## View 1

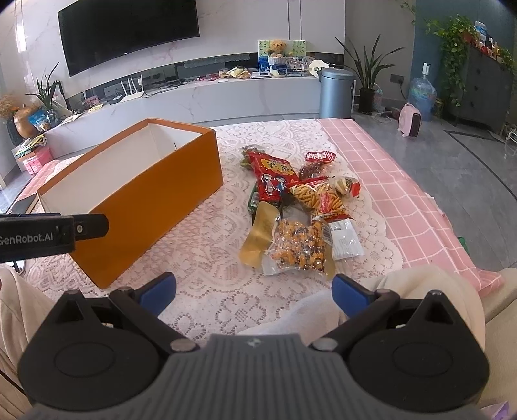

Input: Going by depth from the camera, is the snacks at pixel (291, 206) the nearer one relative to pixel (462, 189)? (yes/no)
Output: Yes
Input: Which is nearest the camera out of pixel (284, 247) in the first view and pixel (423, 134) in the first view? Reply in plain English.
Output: In the depth comparison of pixel (284, 247) in the first view and pixel (423, 134) in the first view, the closer one is pixel (284, 247) in the first view.
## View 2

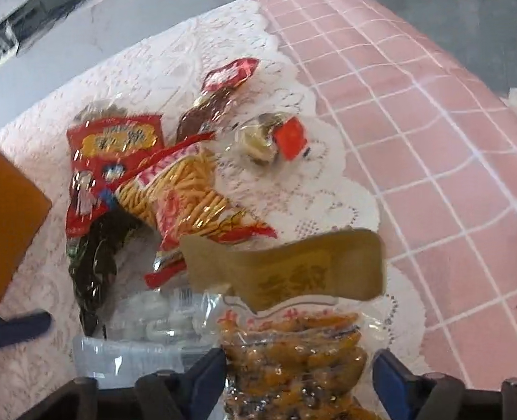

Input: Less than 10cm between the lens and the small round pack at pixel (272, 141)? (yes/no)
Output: No
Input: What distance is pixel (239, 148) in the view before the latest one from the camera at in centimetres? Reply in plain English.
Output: Measured from the camera, pixel (239, 148) in the view before the latest one is 57.6cm away.
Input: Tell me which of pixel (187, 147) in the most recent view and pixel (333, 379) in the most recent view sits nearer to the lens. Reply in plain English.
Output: Between pixel (187, 147) in the most recent view and pixel (333, 379) in the most recent view, the one more in the foreground is pixel (333, 379) in the most recent view.
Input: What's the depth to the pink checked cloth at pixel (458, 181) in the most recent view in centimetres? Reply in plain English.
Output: Relative to the camera, the pink checked cloth at pixel (458, 181) in the most recent view sits at a depth of 23.4cm.
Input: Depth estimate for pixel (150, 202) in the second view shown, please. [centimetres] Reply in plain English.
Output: The camera's distance to pixel (150, 202) in the second view shown comes out to 21.4cm.
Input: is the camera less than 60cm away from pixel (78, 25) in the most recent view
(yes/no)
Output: No
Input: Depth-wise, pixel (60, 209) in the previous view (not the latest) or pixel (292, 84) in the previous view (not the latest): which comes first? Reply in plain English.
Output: Of pixel (60, 209) in the previous view (not the latest) and pixel (292, 84) in the previous view (not the latest), nearest the camera position is pixel (60, 209) in the previous view (not the latest).
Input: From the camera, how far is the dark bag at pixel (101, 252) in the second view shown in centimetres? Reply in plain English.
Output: The range from the camera to the dark bag at pixel (101, 252) in the second view shown is 23.3cm.
